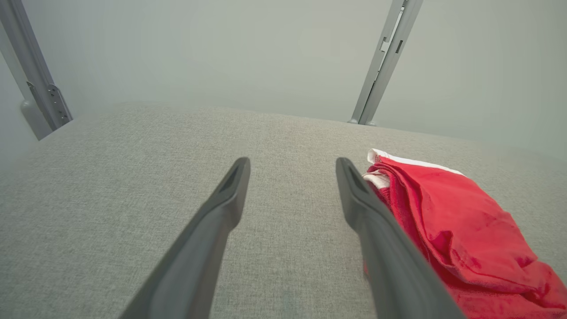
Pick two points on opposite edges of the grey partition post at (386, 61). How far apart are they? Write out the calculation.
Physical size ~ 7.3 cm
Opposite edges: (373, 56), (395, 65)
Size in the image = sqrt((395 - 373)**2 + (65 - 56)**2) = 24 px
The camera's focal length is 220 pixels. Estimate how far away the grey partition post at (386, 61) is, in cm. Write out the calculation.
Distance from the camera = focal length * physical size / size in the image = 220 * 7.3 / 24 = 66.9 cm
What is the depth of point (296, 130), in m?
0.364
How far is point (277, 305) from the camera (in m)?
0.158
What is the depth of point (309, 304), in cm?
16.0
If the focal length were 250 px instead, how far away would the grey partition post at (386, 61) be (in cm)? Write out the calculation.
Distance from the camera = focal length * physical size / size in the image = 250 * 7.3 / 24 = 76.0 cm
